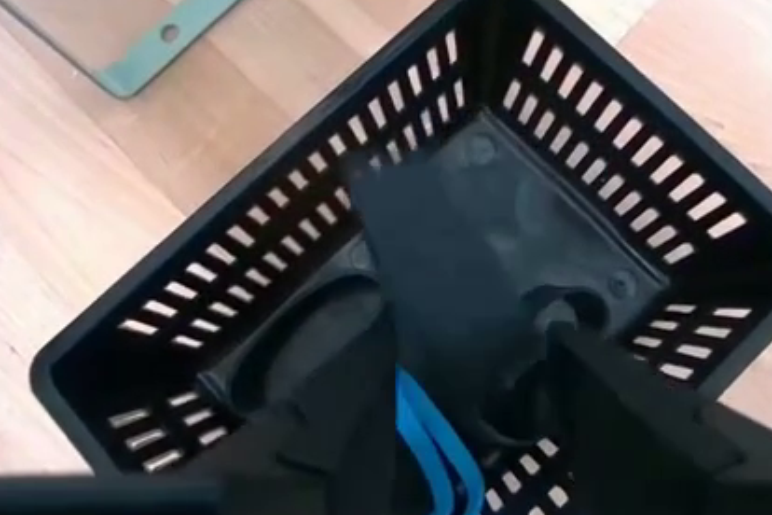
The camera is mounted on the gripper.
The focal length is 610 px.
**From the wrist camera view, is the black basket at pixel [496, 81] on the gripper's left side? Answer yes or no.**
no

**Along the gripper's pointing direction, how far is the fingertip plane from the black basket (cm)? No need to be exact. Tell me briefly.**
Approximately 10 centimetres.

